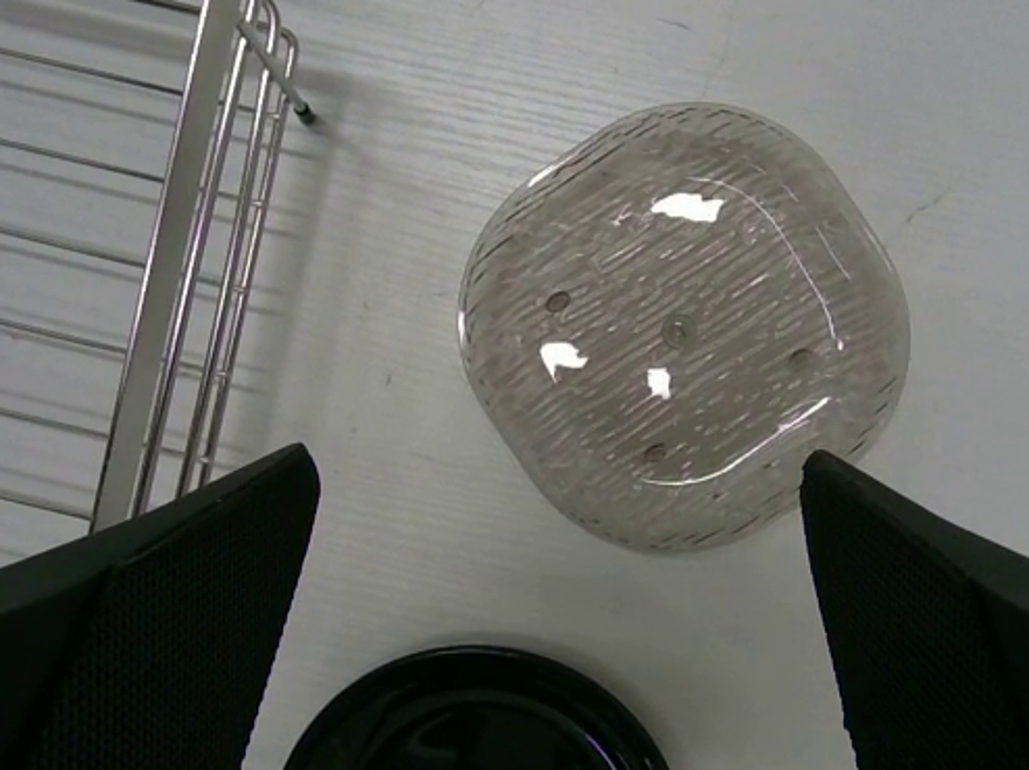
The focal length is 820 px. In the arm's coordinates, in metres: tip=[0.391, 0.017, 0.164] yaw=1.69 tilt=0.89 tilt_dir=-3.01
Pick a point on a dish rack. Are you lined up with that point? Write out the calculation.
Dish rack: at (113, 88)
Going straight down, the gripper lands at: (584, 422)
Error right in the image ≈ -0.178 m
Error up in the image ≈ 0.123 m
Image right, in the arm's axes = (cos(yaw), sin(yaw)) = (cos(1.69), sin(1.69)) = (-0.119, 0.993)
Image up, in the arm's axes = (-sin(yaw), cos(yaw)) = (-0.993, -0.119)
Move = error right × image right + error up × image up = -0.178 × (-0.119, 0.993) + 0.123 × (-0.993, -0.119) = (-0.101, -0.191) m
Target = tip + move = (0.391, 0.017) + (-0.101, -0.191) = (0.290, -0.174) m
Length of the move = √((-0.101)² + (-0.191)²) = 0.216 m
Lined up (within 0.02 m)? 0.216 ≥ 0.02, so no
